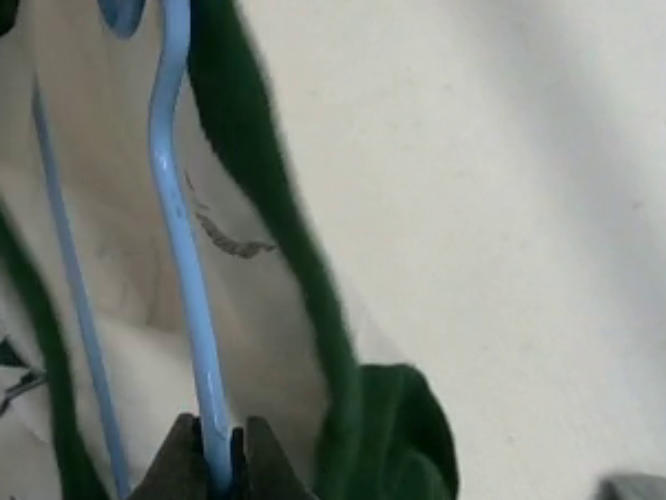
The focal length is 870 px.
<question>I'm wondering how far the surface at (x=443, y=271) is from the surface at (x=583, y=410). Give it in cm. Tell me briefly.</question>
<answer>About 8.0 cm.</answer>
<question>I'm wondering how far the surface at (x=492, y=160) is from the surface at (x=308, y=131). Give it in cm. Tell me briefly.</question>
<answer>About 8.4 cm.</answer>
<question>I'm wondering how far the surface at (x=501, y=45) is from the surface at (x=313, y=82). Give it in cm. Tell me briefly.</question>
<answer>About 9.5 cm.</answer>
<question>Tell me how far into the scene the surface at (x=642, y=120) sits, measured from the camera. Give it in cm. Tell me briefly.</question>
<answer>Estimated at 43.0 cm.</answer>
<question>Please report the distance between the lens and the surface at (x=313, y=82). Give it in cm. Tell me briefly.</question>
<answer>Around 39.9 cm.</answer>
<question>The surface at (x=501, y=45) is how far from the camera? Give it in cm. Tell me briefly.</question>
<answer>Roughly 42.9 cm from the viewpoint.</answer>
